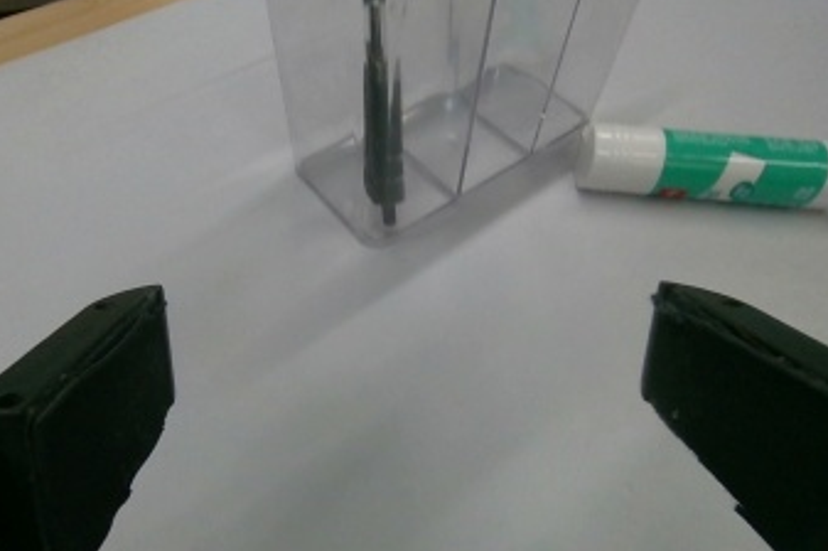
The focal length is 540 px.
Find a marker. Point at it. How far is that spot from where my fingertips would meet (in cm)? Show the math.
Where the fingertips would meet: pixel (397, 311), depth ~ 11.4 cm
Marker: pixel (642, 161), depth ~ 19.7 cm
Ahead = object depth - fingertip depth = 19.7 - 11.4 = 8.3 cm
Right of the fingertips ~ 9.8 cm
Down from the fingertips ~ -5.0 cm
Total distance = sqrt(ahead**2 + right**2 + down**2) = sqrt(8.3**2 + 9.8**2 + (-5.0)**2) = 13.8 cm
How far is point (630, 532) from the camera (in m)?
0.144
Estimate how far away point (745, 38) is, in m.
0.278
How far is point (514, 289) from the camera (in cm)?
19.1
